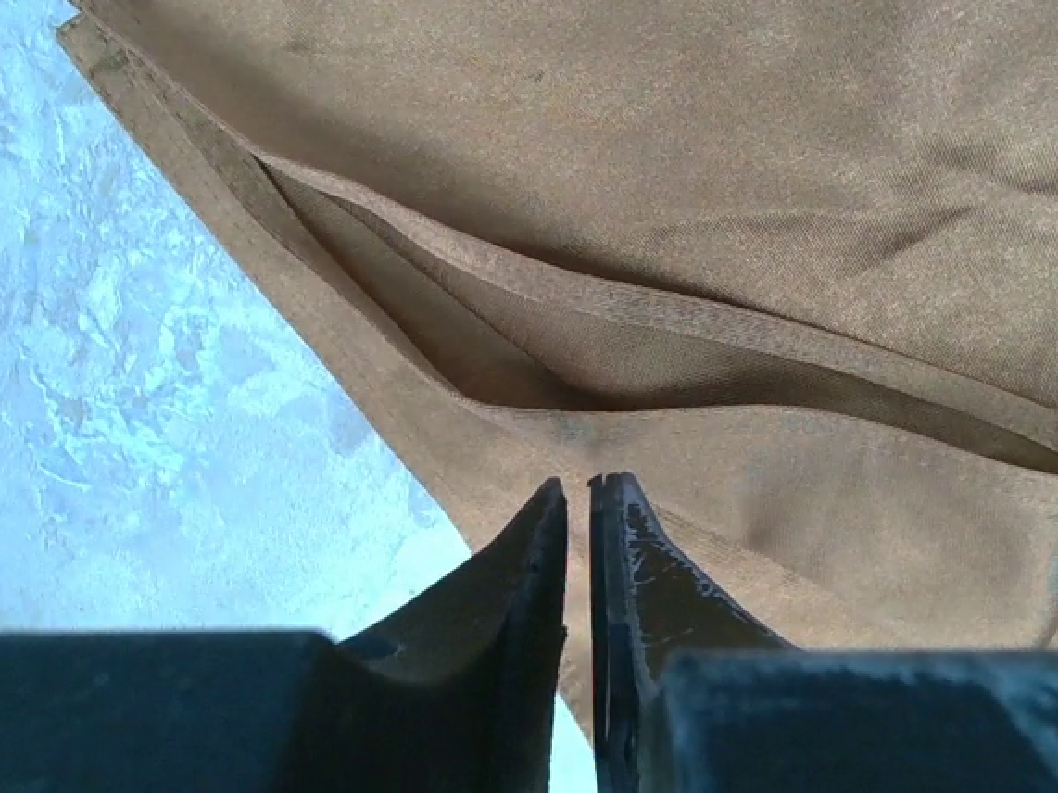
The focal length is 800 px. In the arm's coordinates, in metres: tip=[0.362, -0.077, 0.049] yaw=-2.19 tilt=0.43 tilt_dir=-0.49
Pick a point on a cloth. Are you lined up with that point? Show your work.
Cloth: pixel (819, 210)
Where the gripper would land: (604, 415)
Offset right in the image ≈ 0.044 m
Offset up in the image ≈ 0.046 m
Image right, in the arm's axes = (cos(yaw), sin(yaw)) = (cos(-2.19), sin(-2.19)) = (-0.580, -0.814)
Image up, in the arm's axes = (-sin(yaw), cos(yaw)) = (0.814, -0.580)
Move = offset right × image right + offset up × image up = 0.044 × (-0.580, -0.814) + 0.046 × (0.814, -0.580) = (0.012, -0.062) m
New position = tip + move = (0.362, -0.077) + (0.012, -0.062) = (0.374, -0.139) m
Distance to move = √(0.012² + (-0.062)²) = 0.063 m
Lined up (within 0.02 m)? 0.063 ≥ 0.02, so no
